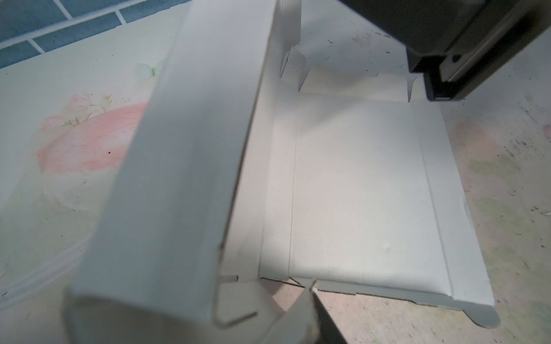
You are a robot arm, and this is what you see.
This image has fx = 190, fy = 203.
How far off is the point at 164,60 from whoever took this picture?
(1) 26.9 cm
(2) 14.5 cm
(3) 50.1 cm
1
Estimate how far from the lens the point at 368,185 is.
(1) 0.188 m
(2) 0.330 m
1
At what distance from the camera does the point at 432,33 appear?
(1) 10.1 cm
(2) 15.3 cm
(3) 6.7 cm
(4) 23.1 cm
3
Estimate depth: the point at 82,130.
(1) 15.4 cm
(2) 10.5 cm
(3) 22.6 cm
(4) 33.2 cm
3
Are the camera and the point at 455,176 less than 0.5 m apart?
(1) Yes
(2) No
1
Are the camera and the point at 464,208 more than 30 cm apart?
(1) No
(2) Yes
1
